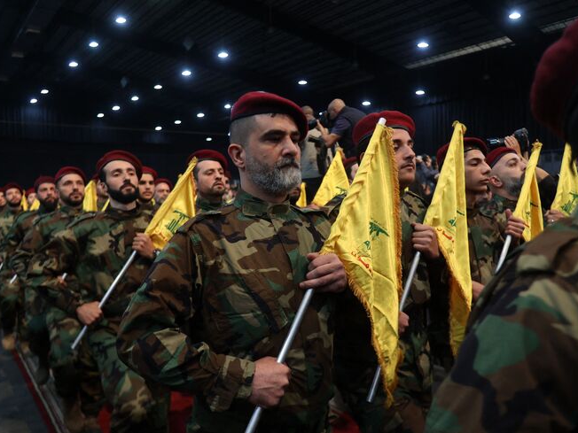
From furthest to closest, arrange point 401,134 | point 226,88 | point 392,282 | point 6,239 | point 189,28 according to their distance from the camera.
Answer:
point 226,88 → point 189,28 → point 6,239 → point 401,134 → point 392,282

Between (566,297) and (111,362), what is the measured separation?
10.8 feet

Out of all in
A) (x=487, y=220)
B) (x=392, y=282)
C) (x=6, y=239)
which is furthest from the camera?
(x=6, y=239)

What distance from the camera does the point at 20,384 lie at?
18.1 ft

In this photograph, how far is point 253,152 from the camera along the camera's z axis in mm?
2244

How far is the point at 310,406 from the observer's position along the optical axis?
1.95 metres

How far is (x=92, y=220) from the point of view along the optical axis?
4.09 meters

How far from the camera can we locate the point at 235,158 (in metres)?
2.34

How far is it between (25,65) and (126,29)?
6.31 m

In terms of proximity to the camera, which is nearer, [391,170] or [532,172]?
[391,170]

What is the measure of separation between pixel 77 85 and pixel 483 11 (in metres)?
15.8

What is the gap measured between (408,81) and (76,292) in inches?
485

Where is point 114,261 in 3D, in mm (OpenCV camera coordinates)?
(-1318, 344, 3976)

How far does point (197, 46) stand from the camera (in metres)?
14.1

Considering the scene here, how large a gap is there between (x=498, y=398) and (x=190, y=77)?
17.7 meters

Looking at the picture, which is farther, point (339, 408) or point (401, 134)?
point (339, 408)

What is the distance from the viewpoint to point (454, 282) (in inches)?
114

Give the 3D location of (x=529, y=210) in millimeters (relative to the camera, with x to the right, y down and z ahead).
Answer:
(1785, -46, 3701)

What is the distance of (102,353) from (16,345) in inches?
160

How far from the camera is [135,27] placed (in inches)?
515

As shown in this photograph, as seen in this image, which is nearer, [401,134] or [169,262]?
[169,262]

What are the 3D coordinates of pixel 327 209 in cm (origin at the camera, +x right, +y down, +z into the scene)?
(20, -4, 263)

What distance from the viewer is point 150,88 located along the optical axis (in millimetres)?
18718
